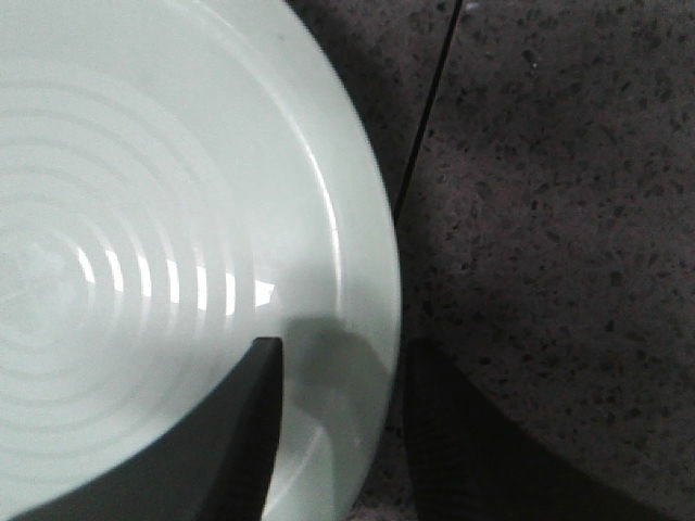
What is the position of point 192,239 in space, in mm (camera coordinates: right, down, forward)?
(-38, -1, 132)

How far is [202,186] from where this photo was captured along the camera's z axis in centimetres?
13.1

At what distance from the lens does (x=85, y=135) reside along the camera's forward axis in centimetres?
13.3

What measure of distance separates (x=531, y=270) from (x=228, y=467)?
3.30 inches

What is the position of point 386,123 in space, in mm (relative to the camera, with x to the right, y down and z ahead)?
(10, -29, 131)

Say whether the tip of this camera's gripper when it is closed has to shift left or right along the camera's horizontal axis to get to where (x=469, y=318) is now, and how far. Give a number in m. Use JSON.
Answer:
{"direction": "right", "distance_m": 0.030}

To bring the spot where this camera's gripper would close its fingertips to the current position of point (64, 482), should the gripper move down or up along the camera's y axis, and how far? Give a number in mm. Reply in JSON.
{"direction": "down", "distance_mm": 32}

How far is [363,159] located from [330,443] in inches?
2.65

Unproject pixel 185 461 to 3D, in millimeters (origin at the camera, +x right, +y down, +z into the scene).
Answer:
(-21, 28, 70)

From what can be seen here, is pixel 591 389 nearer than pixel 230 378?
No

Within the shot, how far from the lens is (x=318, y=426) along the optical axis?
129 millimetres

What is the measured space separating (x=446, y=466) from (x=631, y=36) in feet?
0.336

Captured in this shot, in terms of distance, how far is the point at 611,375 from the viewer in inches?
5.02

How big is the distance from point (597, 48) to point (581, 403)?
0.083m

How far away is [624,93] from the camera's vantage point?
12.4cm

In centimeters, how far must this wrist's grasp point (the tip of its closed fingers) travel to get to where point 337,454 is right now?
2.1

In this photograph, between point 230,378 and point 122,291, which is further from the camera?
point 122,291

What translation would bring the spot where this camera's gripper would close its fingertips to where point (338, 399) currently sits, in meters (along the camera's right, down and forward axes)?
(-0.002, 0.007, 0.007)

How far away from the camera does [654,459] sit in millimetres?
128

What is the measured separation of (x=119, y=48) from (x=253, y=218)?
0.052 meters

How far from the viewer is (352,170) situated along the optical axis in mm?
122

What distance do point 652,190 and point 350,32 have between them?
8.0 centimetres

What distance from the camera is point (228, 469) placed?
0.076 meters

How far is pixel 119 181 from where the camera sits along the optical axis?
133mm
